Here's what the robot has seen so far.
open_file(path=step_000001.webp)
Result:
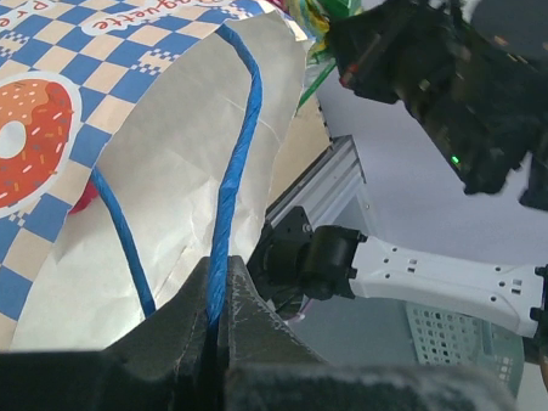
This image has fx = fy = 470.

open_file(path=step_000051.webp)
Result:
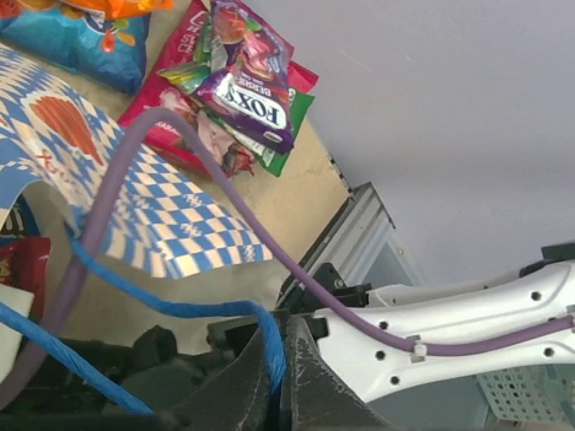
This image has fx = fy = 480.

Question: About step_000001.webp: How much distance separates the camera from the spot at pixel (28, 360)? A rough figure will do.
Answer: roughly 3 cm

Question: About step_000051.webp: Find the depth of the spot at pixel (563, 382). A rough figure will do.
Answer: roughly 83 cm

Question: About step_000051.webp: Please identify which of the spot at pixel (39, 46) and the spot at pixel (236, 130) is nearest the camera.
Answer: the spot at pixel (39, 46)

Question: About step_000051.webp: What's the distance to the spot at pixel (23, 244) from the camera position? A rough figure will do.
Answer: roughly 40 cm

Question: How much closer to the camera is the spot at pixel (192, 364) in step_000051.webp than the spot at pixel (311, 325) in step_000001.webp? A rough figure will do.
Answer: 49 cm

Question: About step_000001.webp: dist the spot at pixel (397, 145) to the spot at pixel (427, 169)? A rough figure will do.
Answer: roughly 6 cm

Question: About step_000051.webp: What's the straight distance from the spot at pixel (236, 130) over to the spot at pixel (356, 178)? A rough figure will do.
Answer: roughly 34 cm

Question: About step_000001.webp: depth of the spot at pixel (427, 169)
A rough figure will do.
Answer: roughly 82 cm

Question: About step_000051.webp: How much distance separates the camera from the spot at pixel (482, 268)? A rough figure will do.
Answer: roughly 81 cm

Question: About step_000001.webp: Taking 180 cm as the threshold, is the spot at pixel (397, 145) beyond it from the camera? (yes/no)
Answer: no

